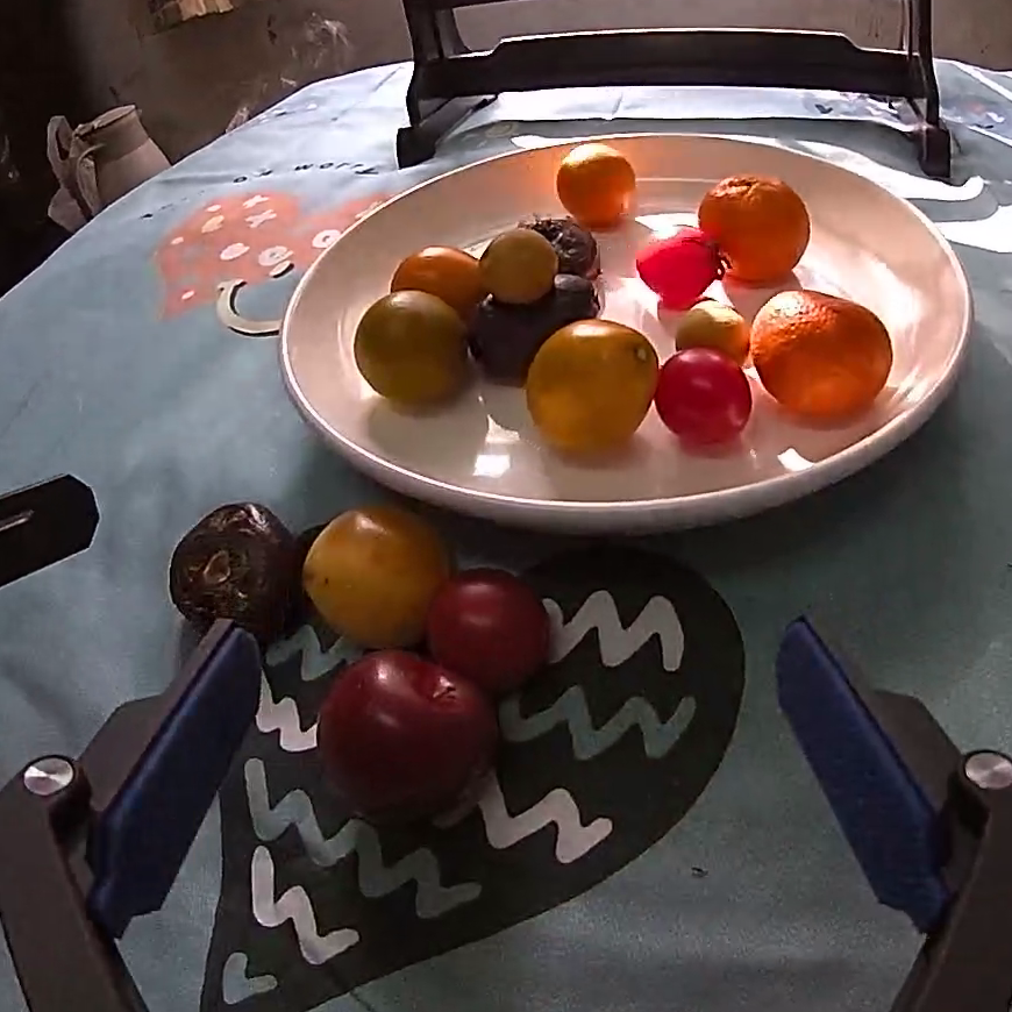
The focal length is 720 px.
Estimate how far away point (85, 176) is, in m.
0.86
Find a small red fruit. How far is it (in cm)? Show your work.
Position in the image: (487, 628)
Edge pixels: (436, 596), (546, 661)
Span in pixels = √((546 - 436)² + (661 - 596)²) = 128 px
Actual span ≈ 3.1 cm
Depth = focal length · actual span / span in pixels = 720 · 3.1 / 128 = 17.4 cm
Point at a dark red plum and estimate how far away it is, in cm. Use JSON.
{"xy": [408, 735], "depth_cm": 13.7}
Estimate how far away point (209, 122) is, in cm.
126.1
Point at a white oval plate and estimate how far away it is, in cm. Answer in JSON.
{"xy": [916, 221], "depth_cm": 24.6}
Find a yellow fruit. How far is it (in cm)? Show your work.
Position in the image: (376, 576)
Edge pixels: (344, 639), (403, 512)
Span in pixels = √((403 - 344)² + (639 - 512)²) = 140 px
Actual span ≈ 3.6 cm
Depth = focal length · actual span / span in pixels = 720 · 3.6 / 140 = 18.5 cm
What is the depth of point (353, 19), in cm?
105.2
